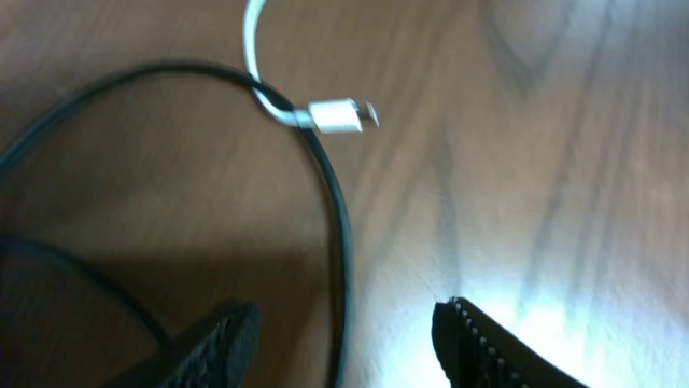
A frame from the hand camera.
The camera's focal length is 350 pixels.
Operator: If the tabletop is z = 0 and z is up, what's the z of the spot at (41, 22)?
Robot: 0.0 centimetres
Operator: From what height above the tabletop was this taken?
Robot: 14.5 centimetres
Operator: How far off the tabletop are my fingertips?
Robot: 4.6 centimetres
